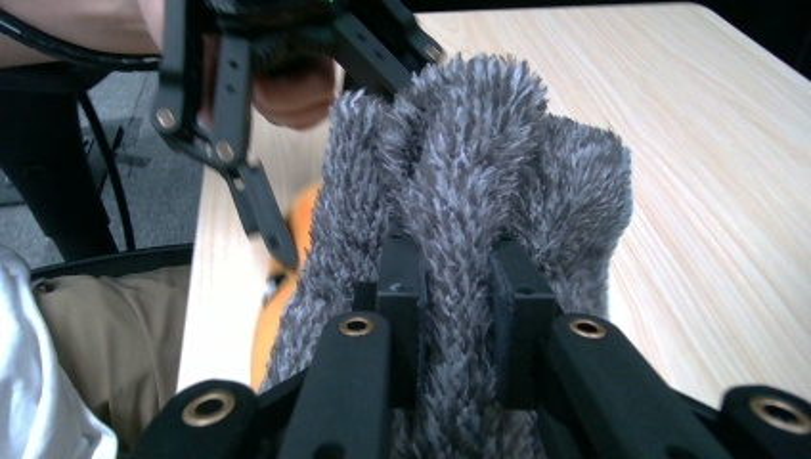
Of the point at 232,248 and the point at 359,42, the point at 232,248 is lower.
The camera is 0.225 metres above the tabletop.
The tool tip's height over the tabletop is 0.132 metres.
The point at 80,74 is 0.044 metres above the tabletop.
